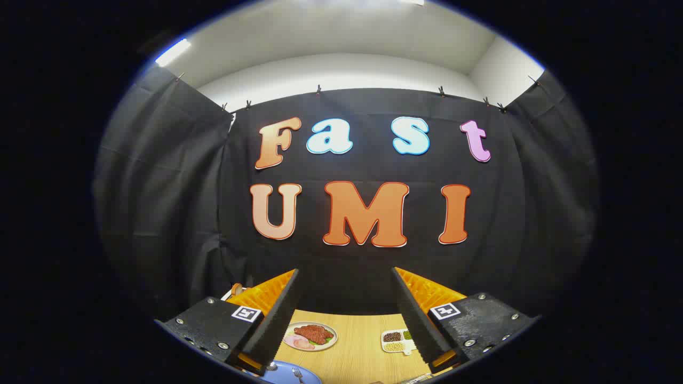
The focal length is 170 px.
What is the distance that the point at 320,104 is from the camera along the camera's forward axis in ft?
2.718

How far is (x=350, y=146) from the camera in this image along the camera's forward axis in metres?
0.770

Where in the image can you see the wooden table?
(357, 352)

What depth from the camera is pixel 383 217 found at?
0.709 metres

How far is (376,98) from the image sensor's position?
773 millimetres

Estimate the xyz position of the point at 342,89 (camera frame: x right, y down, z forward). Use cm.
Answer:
(-1.9, -71.5, 81.5)

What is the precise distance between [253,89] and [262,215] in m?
1.118

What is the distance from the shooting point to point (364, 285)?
0.698 metres

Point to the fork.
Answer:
(298, 375)

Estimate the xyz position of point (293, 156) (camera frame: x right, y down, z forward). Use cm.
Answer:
(-26.5, -24.7, 82.3)

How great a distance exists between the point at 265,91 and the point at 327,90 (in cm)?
50.1

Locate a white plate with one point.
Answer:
(311,336)

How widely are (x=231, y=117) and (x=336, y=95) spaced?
80.1cm

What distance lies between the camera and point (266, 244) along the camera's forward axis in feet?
2.693

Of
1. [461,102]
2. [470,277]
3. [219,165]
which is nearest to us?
[470,277]

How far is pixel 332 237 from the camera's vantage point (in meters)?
0.746

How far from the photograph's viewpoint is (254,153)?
2.885 ft

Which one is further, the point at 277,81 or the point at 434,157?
the point at 277,81

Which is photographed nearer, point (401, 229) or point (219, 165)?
point (401, 229)

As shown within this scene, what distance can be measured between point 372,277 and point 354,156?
2.042 ft
